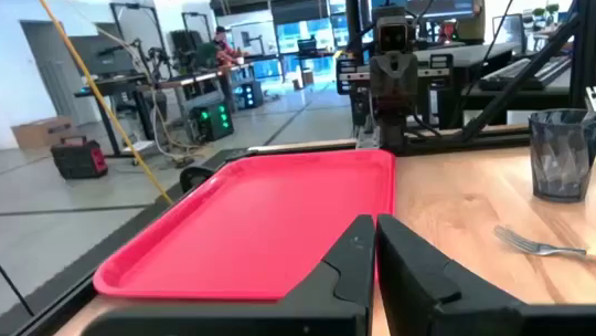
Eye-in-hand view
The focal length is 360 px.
Question: Suppose the left side of the image were blacked out. Would the cup be hidden?
(1) yes (2) no
Answer: 2

Question: From the middle of the image, which direction, left or right, should a sideways sweep go so that it reaches the border having never met the cup?
(1) right (2) left
Answer: 2

